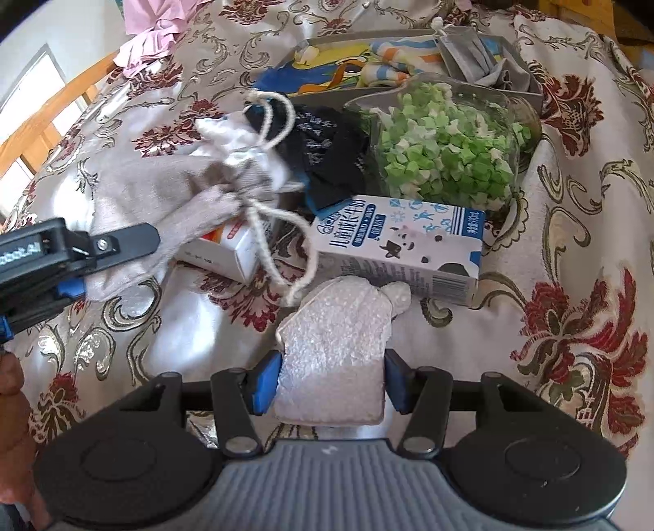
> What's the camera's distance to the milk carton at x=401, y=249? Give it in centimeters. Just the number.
17.5
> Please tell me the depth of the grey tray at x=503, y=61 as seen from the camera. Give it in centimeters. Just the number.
22.1
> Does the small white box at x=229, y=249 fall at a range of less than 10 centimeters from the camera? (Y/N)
N
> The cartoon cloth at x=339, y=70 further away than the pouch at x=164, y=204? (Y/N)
Y
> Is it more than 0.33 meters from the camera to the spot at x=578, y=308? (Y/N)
N
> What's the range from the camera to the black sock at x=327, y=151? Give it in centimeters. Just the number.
20.8
